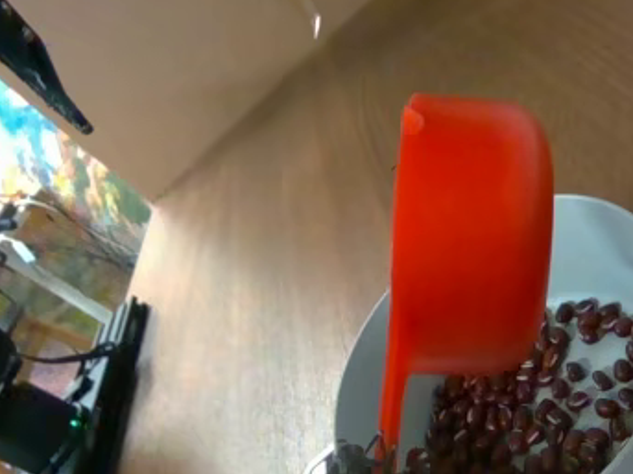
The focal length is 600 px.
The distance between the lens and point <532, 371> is 20.7 cm.
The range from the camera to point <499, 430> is 20.0 cm.
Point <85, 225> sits 278.6 cm from the camera.
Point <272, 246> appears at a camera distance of 57.4 cm.
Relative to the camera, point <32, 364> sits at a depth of 57.4 cm.
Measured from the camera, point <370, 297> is 40.0 cm away.
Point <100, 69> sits 94.4 cm from the camera.
